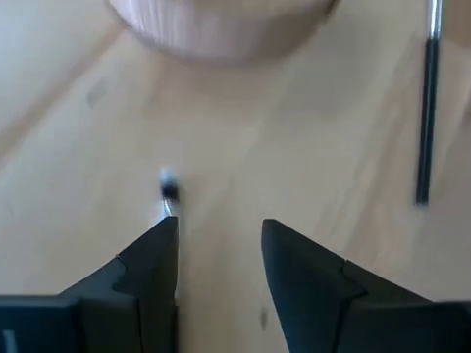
Input: Is the thin brush at pixel x=169, y=196 at a distance of less than 2 cm from the tips of the gripper fingers? True or false?
Output: false
